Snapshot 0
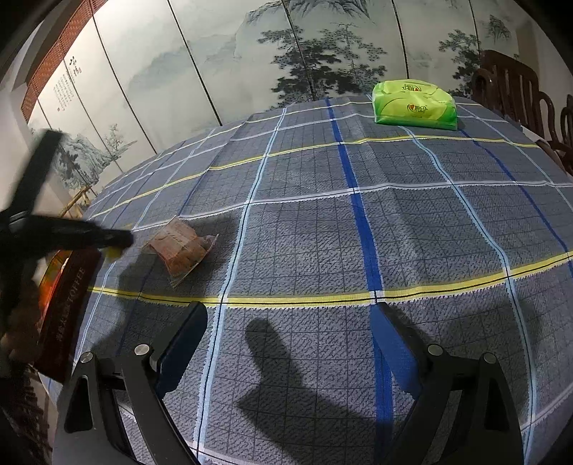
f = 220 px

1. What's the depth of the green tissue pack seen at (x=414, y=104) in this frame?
About 23.6 cm
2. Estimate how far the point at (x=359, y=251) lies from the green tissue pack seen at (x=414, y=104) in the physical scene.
About 26.3 cm
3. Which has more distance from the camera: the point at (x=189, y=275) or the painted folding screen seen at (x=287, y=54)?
The painted folding screen seen at (x=287, y=54)
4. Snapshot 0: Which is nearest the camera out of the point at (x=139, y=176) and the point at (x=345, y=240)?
The point at (x=345, y=240)
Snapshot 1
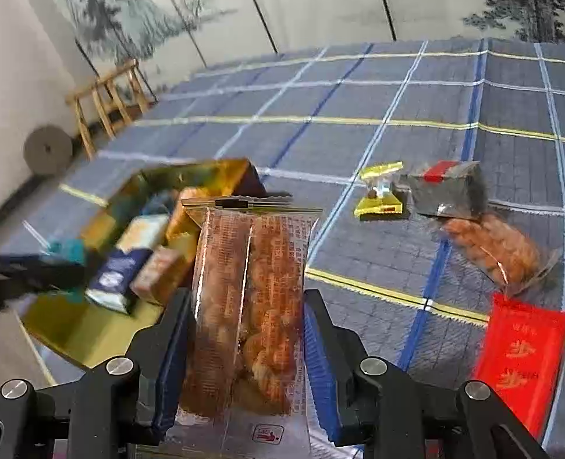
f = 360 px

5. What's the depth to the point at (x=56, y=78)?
About 260.7 cm
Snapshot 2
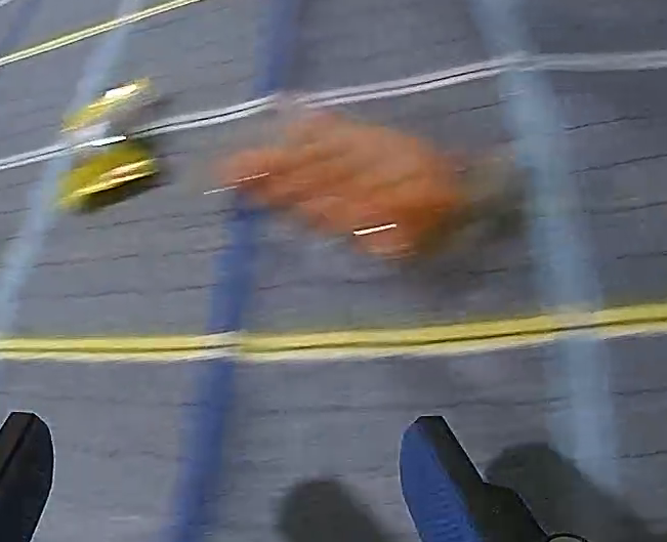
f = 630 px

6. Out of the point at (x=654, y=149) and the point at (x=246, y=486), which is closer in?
The point at (x=246, y=486)
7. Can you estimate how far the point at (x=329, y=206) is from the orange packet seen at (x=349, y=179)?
About 1.0 cm
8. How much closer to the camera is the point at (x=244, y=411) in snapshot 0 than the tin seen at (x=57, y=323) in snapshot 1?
21.8 cm
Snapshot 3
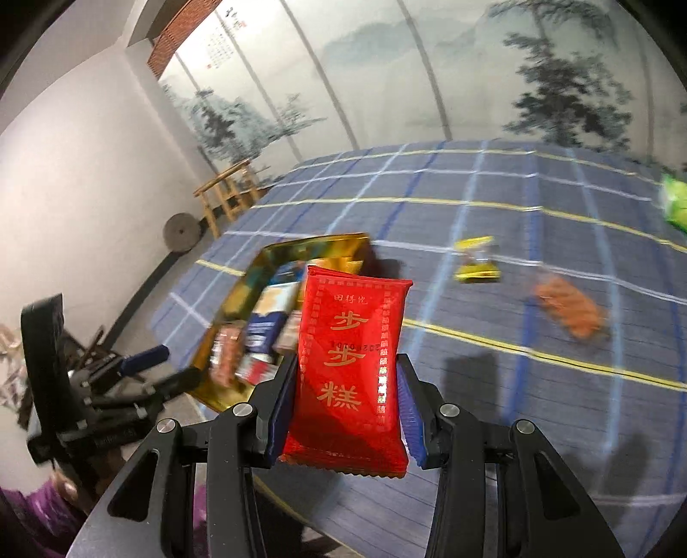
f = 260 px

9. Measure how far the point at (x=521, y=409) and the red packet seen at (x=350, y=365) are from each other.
About 15.8 cm
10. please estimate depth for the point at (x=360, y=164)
About 60.8 cm
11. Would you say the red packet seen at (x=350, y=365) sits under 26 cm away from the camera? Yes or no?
Yes
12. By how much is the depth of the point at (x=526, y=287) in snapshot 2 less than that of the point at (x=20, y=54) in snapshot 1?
206.7 cm
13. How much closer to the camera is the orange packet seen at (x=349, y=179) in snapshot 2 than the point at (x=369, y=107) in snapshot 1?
24.7 cm
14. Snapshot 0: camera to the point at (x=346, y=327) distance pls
About 11.9 cm
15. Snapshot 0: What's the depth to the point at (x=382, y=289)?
About 12.7 cm
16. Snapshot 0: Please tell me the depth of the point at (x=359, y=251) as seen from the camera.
About 15.1 cm
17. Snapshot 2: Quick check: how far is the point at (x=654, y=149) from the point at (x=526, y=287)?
About 7.0 cm
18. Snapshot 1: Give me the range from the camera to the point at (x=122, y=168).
About 56.9 cm
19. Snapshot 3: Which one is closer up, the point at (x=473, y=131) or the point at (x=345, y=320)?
The point at (x=345, y=320)
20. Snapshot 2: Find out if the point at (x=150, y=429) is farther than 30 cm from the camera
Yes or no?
No
